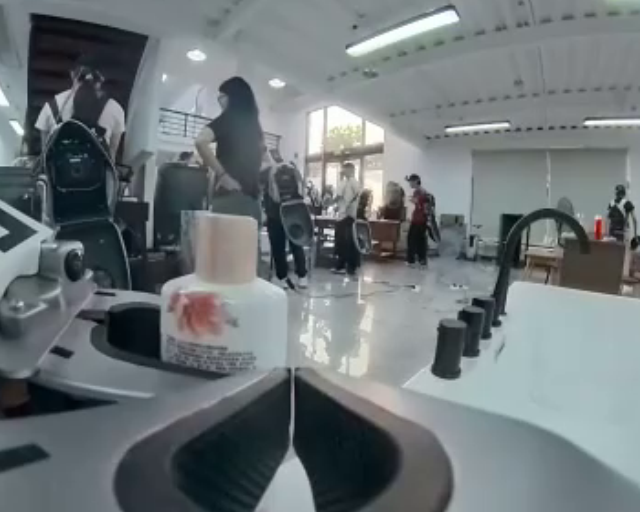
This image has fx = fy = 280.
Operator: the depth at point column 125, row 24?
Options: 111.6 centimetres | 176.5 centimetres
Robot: 176.5 centimetres
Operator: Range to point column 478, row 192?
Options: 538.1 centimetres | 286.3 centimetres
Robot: 538.1 centimetres
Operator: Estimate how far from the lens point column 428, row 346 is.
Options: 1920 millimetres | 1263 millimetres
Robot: 1920 millimetres
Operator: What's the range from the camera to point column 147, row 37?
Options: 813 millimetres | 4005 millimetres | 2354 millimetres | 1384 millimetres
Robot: 2354 millimetres
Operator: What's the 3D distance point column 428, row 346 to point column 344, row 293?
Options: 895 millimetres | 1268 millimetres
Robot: 1268 millimetres
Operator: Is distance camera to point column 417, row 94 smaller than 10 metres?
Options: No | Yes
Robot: Yes
